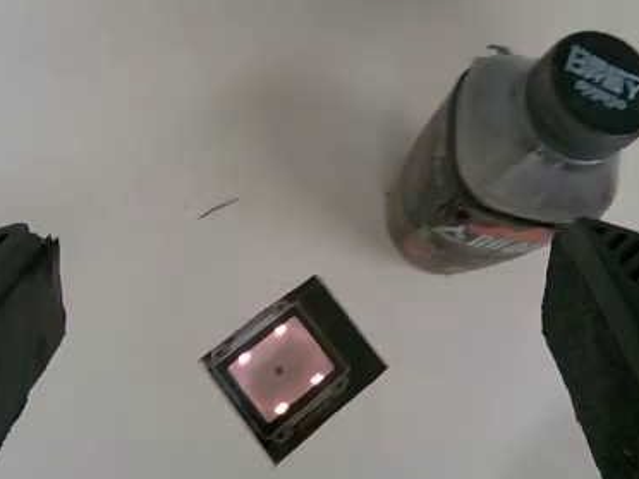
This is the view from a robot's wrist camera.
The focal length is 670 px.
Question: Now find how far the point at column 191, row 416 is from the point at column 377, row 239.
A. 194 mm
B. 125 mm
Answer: B

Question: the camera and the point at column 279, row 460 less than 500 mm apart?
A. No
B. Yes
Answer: B

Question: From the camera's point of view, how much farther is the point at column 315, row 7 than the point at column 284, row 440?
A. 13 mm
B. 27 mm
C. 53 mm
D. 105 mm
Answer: C

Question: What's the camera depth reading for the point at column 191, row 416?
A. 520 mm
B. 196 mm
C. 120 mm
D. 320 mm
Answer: D

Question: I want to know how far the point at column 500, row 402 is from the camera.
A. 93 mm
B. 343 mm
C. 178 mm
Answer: B

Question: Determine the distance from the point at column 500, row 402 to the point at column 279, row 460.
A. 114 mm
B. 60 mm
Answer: A

